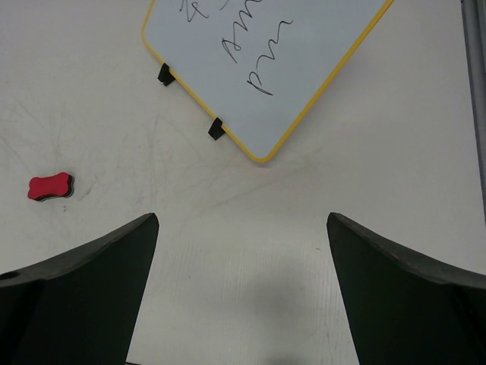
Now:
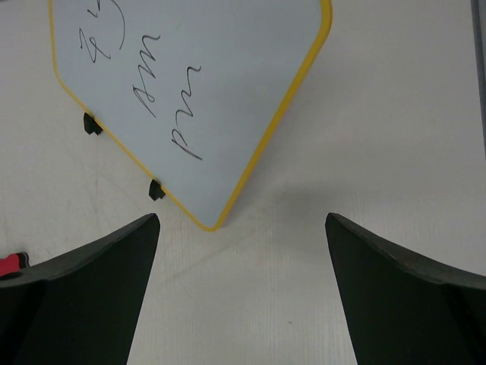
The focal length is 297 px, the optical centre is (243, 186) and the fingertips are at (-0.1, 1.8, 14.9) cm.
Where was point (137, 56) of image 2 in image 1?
[236, 15]
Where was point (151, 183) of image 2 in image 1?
[214, 121]
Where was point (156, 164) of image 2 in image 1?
[223, 104]
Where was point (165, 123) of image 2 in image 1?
[245, 67]
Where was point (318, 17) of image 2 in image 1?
out of view
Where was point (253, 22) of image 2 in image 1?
out of view
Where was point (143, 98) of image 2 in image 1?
[229, 48]
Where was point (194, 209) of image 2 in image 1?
[249, 143]
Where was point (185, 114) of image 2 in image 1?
[267, 58]
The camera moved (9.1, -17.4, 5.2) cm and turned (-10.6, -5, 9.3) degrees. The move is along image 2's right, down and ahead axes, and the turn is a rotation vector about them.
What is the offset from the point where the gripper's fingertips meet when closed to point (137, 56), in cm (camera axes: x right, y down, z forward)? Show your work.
Match in image 1: (236, 15)
Lens distortion: small
Without the rotation = (236, 15) rotated by (10.6, 5, -9.3) degrees = (227, -65)
Shift in y = -65 − 56 = -121 px
Pixels from centre = -65 − 186 = -251 px
Depth = (focal length × move down − pixels from centre × move ahead) ÷ shift = (297 × (-17.4) − (-251) × 5.2) ÷ (-121) = (-5167.8 − (-1305.2)) ÷ (-121) = -3862.6 ÷ (-121) = 31.9 cm
Right of the camera = (x − centre x) × depth ÷ focal length = (137 − 243) × 31.9 ÷ 297 = -11.4 cm
Down from the camera = (y − centre y) × depth ÷ focal length = (56 − 186) × 31.9 ÷ 297 = -14.0 cm
Offset = (right, down, depth) − fingertips = (-11.4, -14.0, 31.9) − (-0.1, 1.8, 14.9) = (-11.3, -15.8, 17.0) cm
Between the fingers? no
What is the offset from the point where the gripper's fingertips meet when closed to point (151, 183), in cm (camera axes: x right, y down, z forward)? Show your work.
Match in image 1: (214, 121)
Lens distortion: small
Without the rotation = (214, 121) rotated by (10.6, 5, -9.3) degrees = (224, 65)
Shift in y = 65 − 183 = -118 px
Pixels from centre = 65 − 186 = -121 px
Depth = (focal length × move down − pixels from centre × move ahead) ÷ shift = (297 × (-17.4) − (-121) × 5.2) ÷ (-118) = (-5167.8 − (-629.2)) ÷ (-118) = -4538.6 ÷ (-118) = 38.5 cm
Right of the camera = (x − centre x) × depth ÷ focal length = (151 − 243) × 38.5 ÷ 297 = -11.9 cm
Down from the camera = (y − centre y) × depth ÷ focal length = (183 − 186) × 38.5 ÷ 297 = -0.4 cm
Offset = (right, down, depth) − fingertips = (-11.9, -0.4, 38.5) − (-0.1, 1.8, 14.9) = (-11.8, -2.2, 23.6) cm
Between the fingers? no
